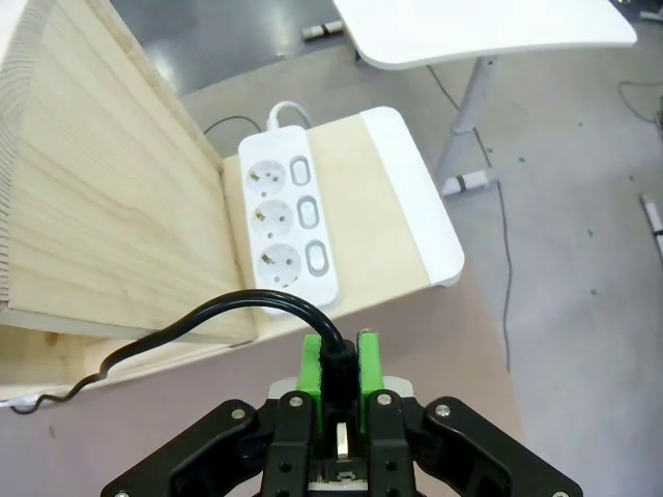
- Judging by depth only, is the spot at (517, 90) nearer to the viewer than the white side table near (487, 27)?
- no
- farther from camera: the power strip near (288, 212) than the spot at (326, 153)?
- no
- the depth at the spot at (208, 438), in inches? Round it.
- 3in
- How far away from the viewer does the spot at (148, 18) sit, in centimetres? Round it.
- 188cm
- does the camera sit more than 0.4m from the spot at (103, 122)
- no
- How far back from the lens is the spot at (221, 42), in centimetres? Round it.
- 174cm
